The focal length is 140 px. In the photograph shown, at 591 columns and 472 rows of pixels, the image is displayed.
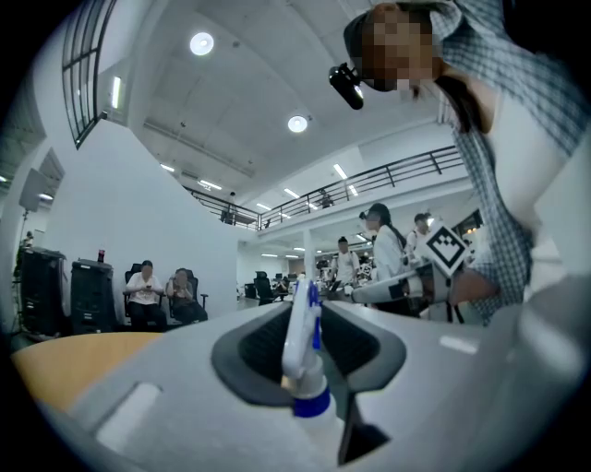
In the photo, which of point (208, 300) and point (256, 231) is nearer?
point (208, 300)

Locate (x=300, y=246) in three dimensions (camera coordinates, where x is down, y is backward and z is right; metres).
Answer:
(0.379, -4.961, 0.134)

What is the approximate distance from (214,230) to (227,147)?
9.656 feet

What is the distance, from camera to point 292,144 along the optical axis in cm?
382.7

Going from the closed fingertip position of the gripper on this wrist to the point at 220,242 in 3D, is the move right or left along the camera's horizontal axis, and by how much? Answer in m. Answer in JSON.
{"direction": "left", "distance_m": 1.524}

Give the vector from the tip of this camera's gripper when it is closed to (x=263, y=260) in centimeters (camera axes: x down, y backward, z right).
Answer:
(84.2, -486.6, -122.2)

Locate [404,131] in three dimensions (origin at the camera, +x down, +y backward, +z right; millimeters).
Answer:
(-2782, -2603, 2858)

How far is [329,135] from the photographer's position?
3.441 metres

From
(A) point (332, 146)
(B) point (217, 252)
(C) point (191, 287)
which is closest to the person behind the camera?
(C) point (191, 287)

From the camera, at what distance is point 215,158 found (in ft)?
12.613

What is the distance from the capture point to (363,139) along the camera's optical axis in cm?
302.6

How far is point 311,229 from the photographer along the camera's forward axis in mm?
3495

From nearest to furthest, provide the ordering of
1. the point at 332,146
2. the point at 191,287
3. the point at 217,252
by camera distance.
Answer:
the point at 191,287, the point at 217,252, the point at 332,146

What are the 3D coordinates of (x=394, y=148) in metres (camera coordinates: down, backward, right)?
(-2.231, -2.775, 2.493)

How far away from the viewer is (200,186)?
4.682m

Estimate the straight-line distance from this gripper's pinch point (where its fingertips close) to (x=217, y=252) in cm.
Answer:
282.1

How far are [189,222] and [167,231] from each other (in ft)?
1.402

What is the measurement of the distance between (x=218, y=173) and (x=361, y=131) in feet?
16.167

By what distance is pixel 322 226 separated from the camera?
337.2 centimetres

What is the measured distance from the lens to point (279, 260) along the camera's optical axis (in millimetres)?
5564

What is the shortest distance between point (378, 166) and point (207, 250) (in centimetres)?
425.1

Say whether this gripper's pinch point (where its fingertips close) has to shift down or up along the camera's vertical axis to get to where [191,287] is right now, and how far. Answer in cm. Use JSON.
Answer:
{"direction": "down", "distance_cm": 72.1}

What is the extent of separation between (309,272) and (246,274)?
217.8 cm

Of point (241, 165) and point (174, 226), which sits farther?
point (241, 165)

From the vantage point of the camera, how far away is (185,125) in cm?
244.2

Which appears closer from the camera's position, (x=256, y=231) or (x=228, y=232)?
(x=228, y=232)

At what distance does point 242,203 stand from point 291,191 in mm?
2118
